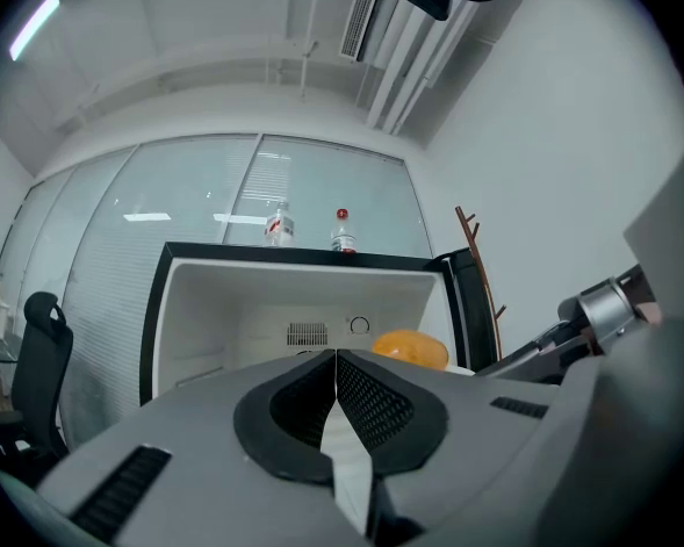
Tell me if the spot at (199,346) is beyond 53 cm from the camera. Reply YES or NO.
NO
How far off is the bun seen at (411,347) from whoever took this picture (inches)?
Roughly 6.8 in from the viewpoint.
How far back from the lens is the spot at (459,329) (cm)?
Looks like 21.2 cm.
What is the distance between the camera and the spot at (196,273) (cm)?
The depth is 18.5 cm.
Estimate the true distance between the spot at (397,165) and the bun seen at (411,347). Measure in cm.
My estimate is 135.7 cm.
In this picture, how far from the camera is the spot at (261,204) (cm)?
Looks like 78.1 cm.
